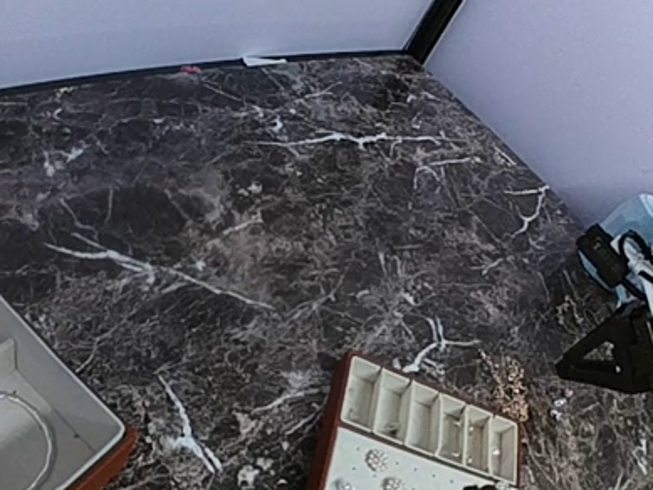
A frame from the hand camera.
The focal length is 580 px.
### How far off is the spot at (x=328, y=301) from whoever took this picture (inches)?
17.8 inches

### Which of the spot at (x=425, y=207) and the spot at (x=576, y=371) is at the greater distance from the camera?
the spot at (x=425, y=207)

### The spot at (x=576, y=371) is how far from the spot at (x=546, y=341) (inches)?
2.7 inches

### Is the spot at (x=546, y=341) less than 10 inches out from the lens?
no

